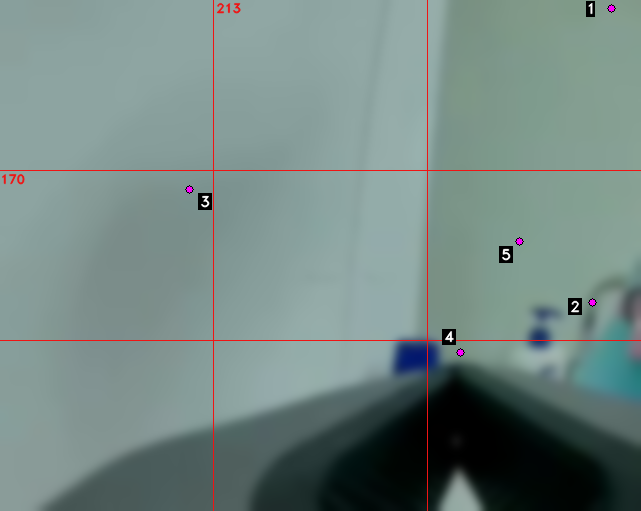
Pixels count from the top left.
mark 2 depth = 427 mm
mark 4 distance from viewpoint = 666 mm
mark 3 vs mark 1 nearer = Mark 3
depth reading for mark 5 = 655 mm
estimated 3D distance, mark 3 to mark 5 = 604 mm
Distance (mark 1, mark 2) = 898 mm
